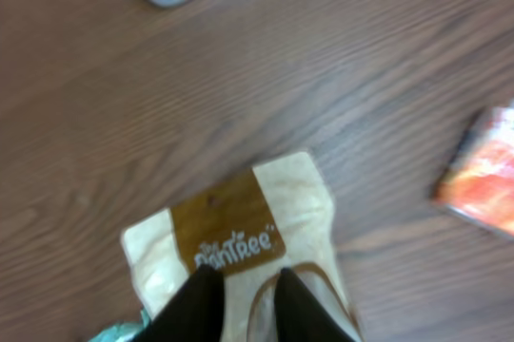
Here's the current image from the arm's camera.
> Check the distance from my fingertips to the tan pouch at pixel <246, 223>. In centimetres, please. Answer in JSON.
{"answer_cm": 11.3}
